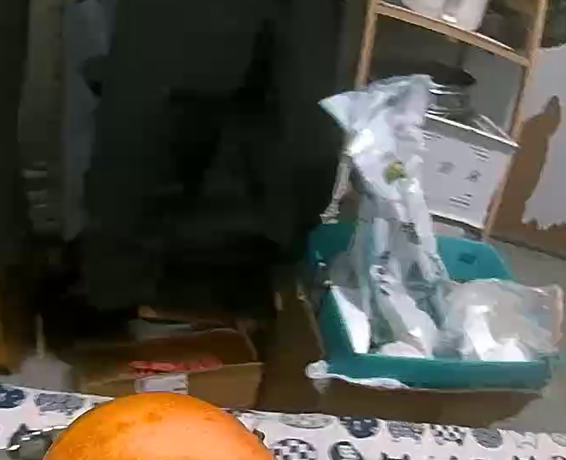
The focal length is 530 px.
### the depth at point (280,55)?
The depth is 58.3 centimeters.

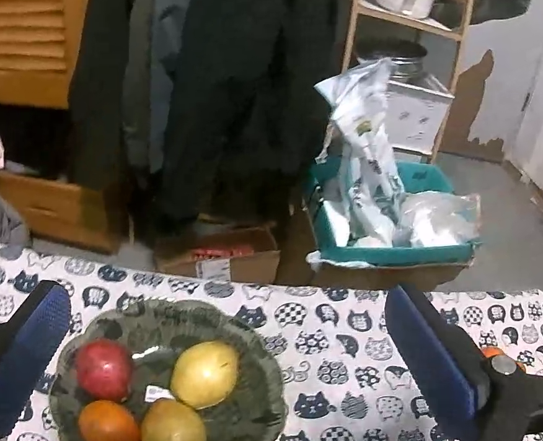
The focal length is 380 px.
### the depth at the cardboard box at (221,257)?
The depth is 90.7 centimeters.

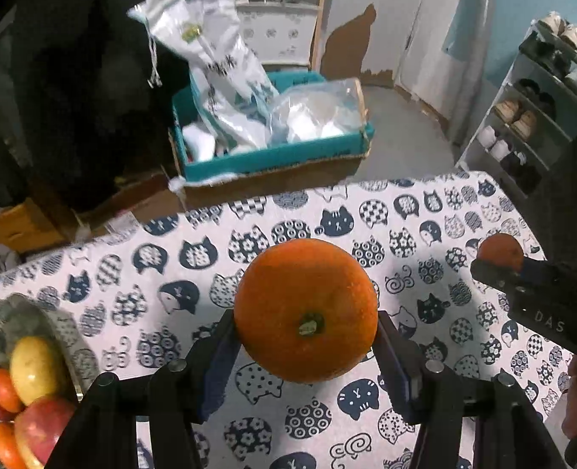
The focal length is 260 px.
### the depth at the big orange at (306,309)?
The depth is 8.6 centimeters.

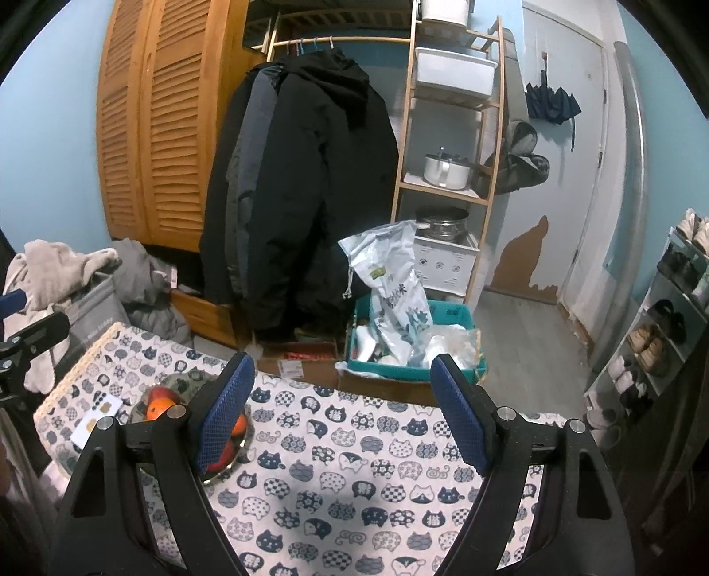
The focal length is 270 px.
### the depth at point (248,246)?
The depth is 65.7 centimeters.

